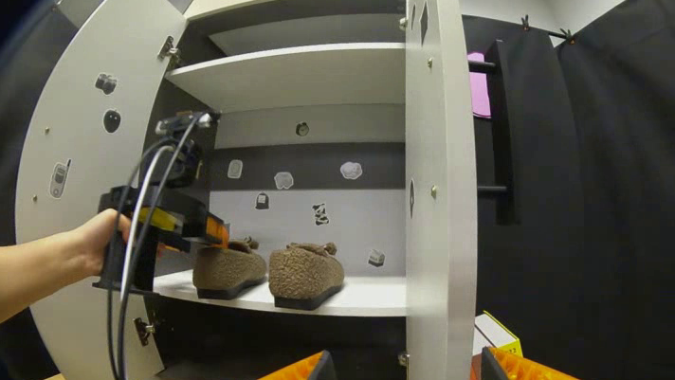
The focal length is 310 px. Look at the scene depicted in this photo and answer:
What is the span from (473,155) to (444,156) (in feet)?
0.052

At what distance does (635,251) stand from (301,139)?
971 mm

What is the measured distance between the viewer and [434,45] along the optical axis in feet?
0.559

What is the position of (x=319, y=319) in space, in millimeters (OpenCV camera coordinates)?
(-55, 337, 646)

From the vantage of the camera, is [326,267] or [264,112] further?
[264,112]

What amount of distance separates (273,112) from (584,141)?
0.980 meters

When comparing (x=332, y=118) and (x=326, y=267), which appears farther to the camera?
(x=332, y=118)

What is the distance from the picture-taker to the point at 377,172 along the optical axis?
0.713 meters

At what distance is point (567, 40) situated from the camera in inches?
32.95

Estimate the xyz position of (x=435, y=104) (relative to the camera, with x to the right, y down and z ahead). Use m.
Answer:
(0.056, -0.059, 0.168)

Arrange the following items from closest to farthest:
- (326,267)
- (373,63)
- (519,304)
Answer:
(326,267)
(373,63)
(519,304)

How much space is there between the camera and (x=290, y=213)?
735mm

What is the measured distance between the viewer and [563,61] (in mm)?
850

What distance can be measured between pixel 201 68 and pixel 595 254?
117.1 centimetres

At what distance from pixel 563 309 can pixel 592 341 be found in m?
0.174

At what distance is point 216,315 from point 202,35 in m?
0.789

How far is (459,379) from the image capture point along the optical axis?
0.383ft

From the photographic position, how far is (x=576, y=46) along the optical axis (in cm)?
77.4

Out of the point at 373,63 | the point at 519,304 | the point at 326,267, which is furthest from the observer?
the point at 519,304

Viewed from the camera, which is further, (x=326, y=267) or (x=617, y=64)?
(x=617, y=64)

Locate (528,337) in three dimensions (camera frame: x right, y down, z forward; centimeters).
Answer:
(54.7, 50.3, 66.7)

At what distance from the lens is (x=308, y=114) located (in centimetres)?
76.6

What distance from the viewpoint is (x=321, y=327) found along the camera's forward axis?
2.105ft
